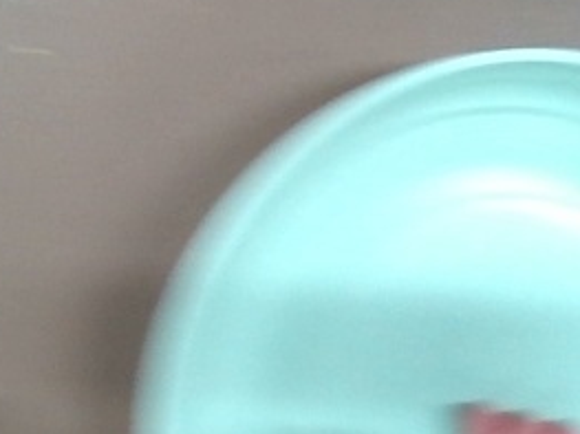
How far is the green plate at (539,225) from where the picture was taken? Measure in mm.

About 247mm

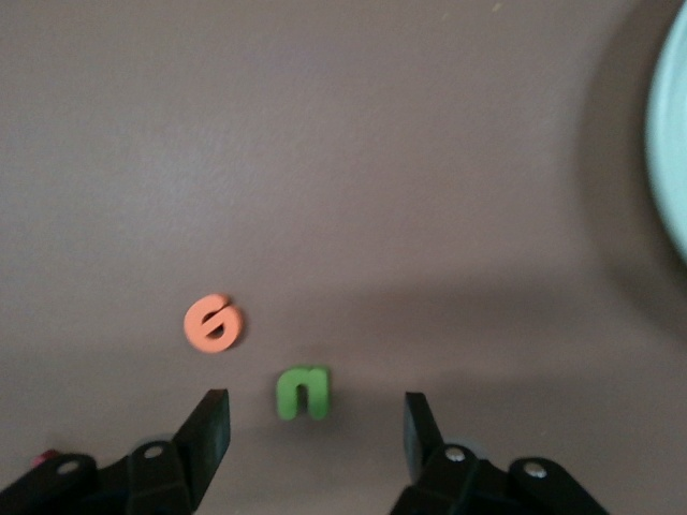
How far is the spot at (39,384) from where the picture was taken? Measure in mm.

About 205mm

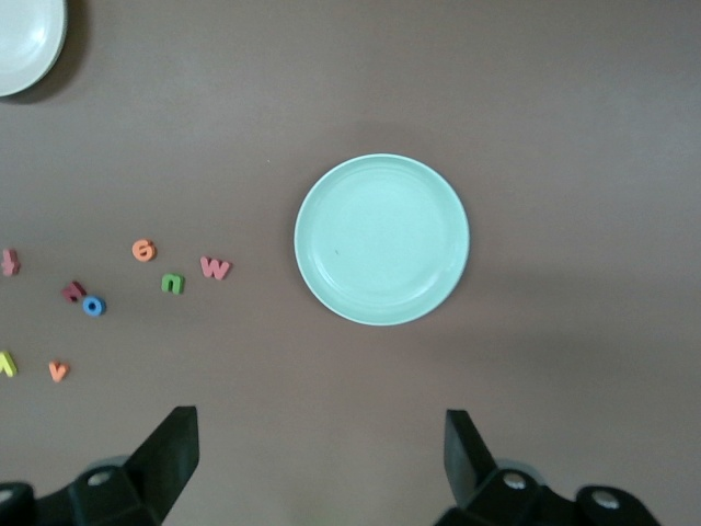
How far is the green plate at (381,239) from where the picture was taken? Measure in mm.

About 507mm

